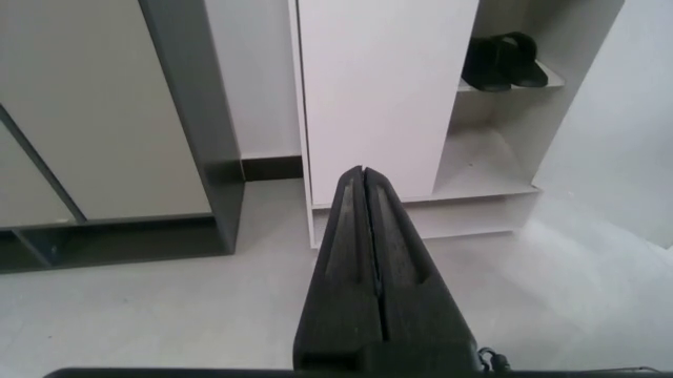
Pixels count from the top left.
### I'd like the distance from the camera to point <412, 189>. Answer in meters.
0.643

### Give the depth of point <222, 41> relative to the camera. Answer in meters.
0.680

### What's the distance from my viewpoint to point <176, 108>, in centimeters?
48.5

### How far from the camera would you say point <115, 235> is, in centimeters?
72.5

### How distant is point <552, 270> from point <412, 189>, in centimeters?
35.2

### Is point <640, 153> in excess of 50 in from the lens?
No

